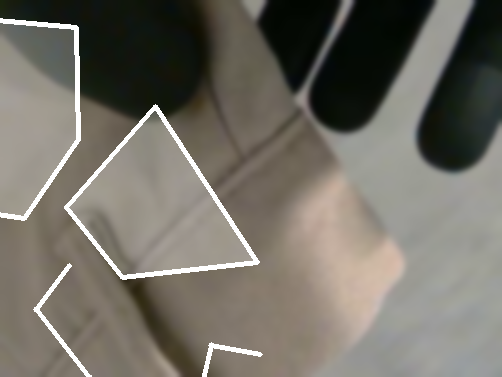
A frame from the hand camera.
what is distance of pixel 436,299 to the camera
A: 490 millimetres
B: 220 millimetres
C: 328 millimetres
A

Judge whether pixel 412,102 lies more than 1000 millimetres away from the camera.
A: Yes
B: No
B

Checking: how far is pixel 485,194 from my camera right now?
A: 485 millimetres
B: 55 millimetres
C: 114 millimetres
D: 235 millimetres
A

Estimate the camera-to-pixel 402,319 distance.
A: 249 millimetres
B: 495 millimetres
B

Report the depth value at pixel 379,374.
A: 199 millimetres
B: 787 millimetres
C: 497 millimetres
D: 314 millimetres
C

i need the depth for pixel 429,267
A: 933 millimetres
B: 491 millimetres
B

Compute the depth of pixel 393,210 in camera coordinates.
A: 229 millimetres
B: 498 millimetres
B

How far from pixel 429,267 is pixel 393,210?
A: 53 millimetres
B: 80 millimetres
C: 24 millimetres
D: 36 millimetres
A

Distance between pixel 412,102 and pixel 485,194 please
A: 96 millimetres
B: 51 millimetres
A

